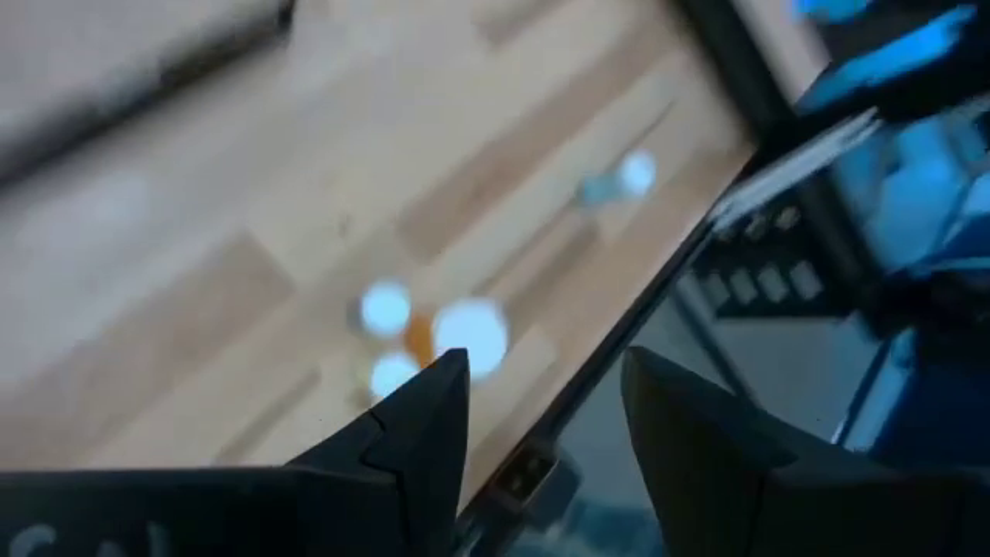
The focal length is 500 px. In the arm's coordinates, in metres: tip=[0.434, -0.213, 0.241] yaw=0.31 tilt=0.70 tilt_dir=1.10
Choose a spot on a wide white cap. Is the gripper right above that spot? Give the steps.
Wide white cap: pixel (469, 322)
Going straight down, the gripper lands at: (325, 354)
Gap right in the picture ~ 0.066 m
Gap up in the picture ~ 0.020 m
Picture right, in the arm's axes = (cos(yaw), sin(yaw)) = (cos(0.31), sin(0.31)) = (0.952, 0.305)
Picture up, in the arm's axes = (-sin(yaw), cos(yaw)) = (-0.305, 0.952)
Move = gap right * picture right + gap up * picture up = 0.066 * (0.952, 0.305) + 0.020 * (-0.305, 0.952) = (0.057, 0.039) m
New position = tip + move = (0.434, -0.213) + (0.057, 0.039) = (0.491, -0.174) m
Length of the move = sqrt(0.057**2 + 0.039**2) = 0.069 m
Lined up (within 0.02 m)? 0.069 >= 0.02, so no
